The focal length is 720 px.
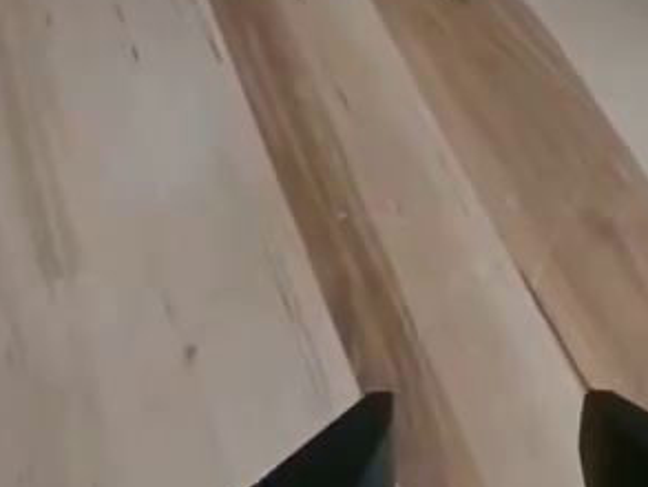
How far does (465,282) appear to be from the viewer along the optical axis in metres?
0.160

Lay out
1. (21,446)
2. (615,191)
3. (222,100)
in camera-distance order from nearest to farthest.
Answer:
(21,446), (615,191), (222,100)

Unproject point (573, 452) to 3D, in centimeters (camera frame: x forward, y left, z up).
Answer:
(13.7, -5.1, -4.2)

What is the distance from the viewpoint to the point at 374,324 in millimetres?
156

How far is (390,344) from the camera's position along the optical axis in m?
0.154

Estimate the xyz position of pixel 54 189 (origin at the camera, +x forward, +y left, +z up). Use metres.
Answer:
(0.182, 0.062, 0.012)

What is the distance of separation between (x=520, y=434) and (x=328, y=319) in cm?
4.8

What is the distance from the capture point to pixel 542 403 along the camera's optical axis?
14.3 centimetres

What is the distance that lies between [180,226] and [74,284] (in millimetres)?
26

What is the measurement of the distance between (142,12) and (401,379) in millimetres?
130

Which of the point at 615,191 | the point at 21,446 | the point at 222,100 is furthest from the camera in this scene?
the point at 222,100

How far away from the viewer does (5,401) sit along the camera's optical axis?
153mm

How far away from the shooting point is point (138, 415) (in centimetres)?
14.9

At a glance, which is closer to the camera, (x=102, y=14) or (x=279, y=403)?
(x=279, y=403)

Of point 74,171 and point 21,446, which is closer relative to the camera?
point 21,446

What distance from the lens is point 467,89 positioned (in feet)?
0.631

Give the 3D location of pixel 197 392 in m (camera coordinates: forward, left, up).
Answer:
(0.151, 0.025, -0.031)

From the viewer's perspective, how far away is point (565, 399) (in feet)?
0.471

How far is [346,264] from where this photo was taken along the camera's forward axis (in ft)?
0.541

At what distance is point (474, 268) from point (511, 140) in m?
0.041

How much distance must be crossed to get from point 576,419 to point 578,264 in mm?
38

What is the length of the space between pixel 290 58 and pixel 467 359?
0.098 m
